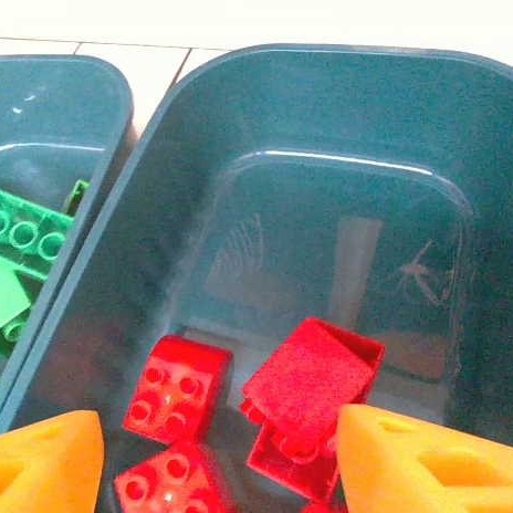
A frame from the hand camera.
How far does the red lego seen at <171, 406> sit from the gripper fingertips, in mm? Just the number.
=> 93
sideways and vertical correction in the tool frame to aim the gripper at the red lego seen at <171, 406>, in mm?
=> 17 left, 59 down
